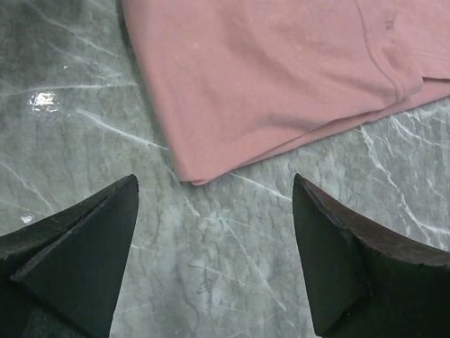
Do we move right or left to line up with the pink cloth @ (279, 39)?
Right.
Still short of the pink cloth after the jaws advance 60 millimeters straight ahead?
Yep.
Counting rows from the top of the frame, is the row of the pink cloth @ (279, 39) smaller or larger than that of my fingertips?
Smaller.
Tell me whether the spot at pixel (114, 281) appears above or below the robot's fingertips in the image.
Below.
